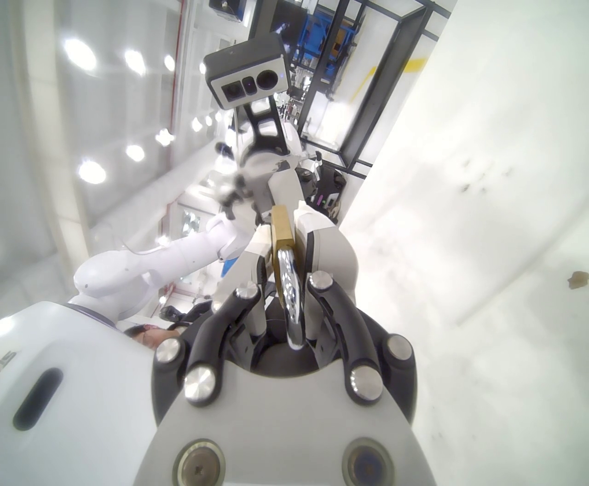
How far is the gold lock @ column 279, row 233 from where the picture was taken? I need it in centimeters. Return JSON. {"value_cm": 11.5}
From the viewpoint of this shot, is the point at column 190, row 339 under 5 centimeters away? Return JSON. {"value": false}
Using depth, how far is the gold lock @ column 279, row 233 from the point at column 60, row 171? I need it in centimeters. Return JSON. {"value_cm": 351.1}
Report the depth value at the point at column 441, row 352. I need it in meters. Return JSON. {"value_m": 0.219}
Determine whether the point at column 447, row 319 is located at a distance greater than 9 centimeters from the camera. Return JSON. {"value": true}
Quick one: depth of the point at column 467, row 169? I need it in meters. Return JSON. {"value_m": 0.250}
